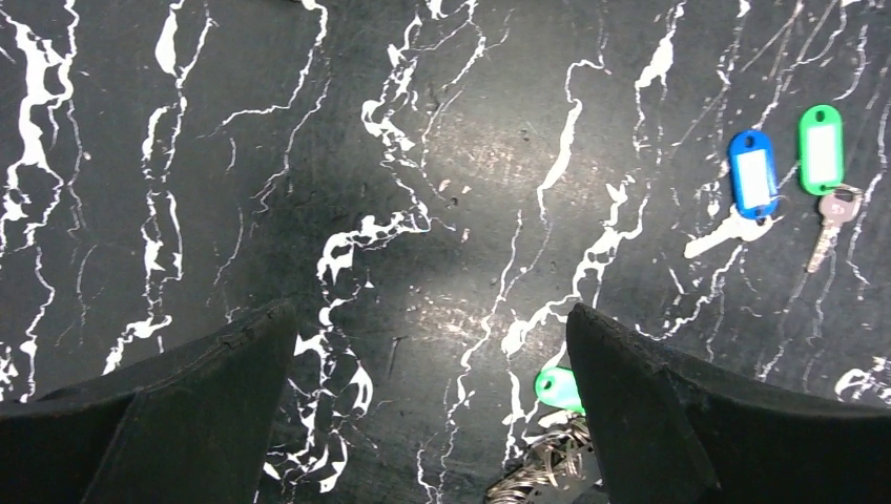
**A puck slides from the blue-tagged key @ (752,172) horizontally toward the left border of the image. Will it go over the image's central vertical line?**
yes

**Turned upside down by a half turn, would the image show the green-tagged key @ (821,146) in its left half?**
yes

